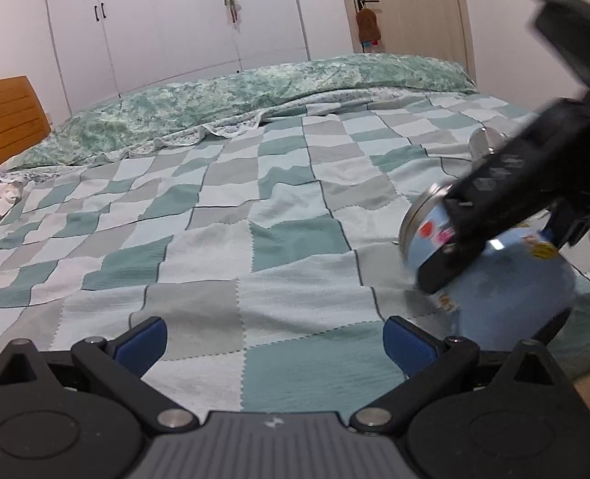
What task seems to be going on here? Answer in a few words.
Possibly making or tidying a bed
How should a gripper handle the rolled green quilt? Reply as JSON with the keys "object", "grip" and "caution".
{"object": "rolled green quilt", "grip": "pinch a fold of the fabric firmly", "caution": "pull slowly so it does not snag or drag the bedspread with it"}
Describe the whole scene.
A bed is covered with a patchwork bedspread in green, grey and white, with a green patterned quilt bunched along its far side. Pale cabinet-like doors and a wooden door stand behind it. A black gripper is at the bottom of the view, and another dark device and a rounded, shiny object are on the right.
Is it the checked bedspread at (232, 227) or the point at (358, 241) that's farther from the camera? Reply in plain English.
Between the checked bedspread at (232, 227) and the point at (358, 241), the more distant from the lens is the checked bedspread at (232, 227).
Guess how far the point at (108, 98) is from the lens. Round it. Reply in plain English.
The point at (108, 98) is at a depth of 192 centimetres.
What is the depth value of the rolled green quilt at (232, 104)? Round it. Reply in plain English.
The camera depth at the rolled green quilt at (232, 104) is 98 centimetres.
How far is the spot at (504, 291) from where the picture was taken? Round it. Reply in plain English.
The camera is separated from the spot at (504, 291) by 16 centimetres.
